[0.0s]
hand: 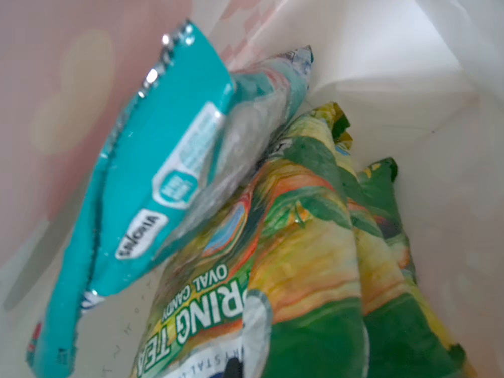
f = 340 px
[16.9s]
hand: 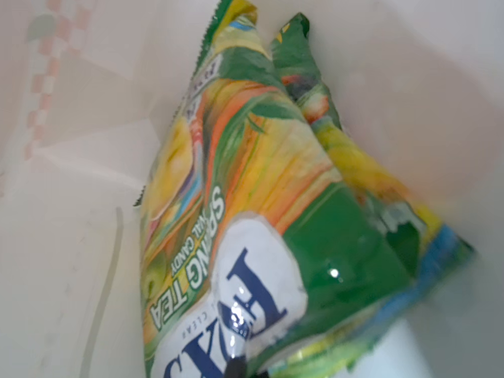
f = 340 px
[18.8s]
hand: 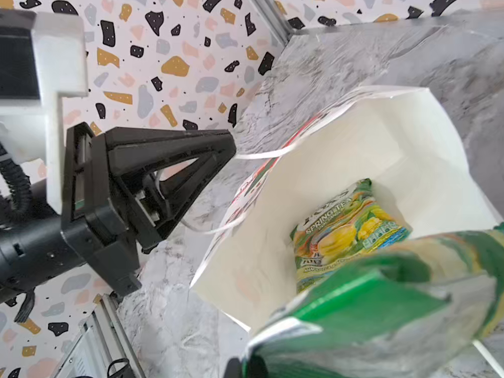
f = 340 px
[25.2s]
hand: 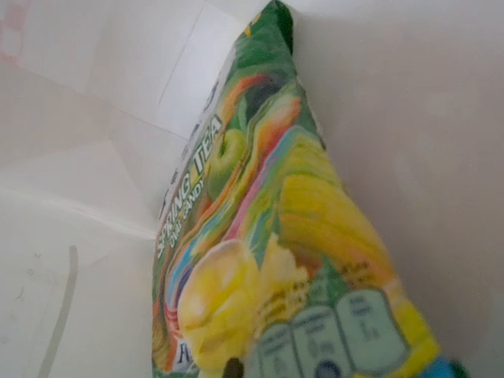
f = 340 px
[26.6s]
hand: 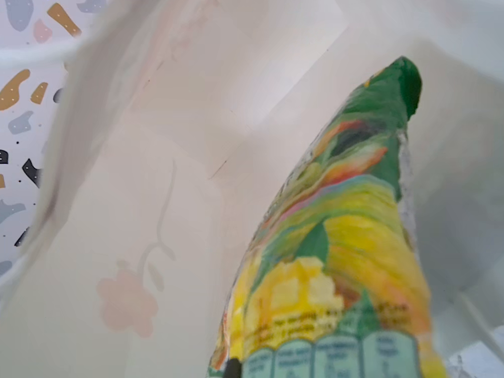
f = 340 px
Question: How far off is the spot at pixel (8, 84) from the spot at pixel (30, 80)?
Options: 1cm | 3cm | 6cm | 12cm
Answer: 3cm

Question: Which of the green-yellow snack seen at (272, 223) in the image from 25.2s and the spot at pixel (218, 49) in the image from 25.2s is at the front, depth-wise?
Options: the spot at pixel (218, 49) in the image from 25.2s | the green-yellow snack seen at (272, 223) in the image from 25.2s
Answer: the green-yellow snack seen at (272, 223) in the image from 25.2s

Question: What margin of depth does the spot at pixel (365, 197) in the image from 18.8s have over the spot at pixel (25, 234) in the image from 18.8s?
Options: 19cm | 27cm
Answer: 19cm

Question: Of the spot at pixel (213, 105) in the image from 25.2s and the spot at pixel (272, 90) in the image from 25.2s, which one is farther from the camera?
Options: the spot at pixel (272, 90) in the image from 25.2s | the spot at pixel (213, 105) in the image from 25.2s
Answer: the spot at pixel (213, 105) in the image from 25.2s

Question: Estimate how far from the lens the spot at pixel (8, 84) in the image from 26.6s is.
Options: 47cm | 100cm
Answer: 47cm

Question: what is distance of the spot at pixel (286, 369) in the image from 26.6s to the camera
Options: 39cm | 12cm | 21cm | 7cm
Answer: 7cm

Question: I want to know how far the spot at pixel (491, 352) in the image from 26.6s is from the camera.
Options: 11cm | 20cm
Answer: 20cm

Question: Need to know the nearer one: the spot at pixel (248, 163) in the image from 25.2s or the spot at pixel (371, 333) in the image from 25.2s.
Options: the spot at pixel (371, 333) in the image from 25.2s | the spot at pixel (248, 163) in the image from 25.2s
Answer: the spot at pixel (371, 333) in the image from 25.2s

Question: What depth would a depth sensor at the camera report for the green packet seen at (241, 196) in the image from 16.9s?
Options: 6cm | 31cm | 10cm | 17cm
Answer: 10cm

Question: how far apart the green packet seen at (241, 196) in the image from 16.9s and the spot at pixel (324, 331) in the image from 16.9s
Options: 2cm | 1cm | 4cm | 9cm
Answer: 4cm

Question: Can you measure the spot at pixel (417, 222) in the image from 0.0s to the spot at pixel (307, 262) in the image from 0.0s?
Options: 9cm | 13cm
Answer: 13cm

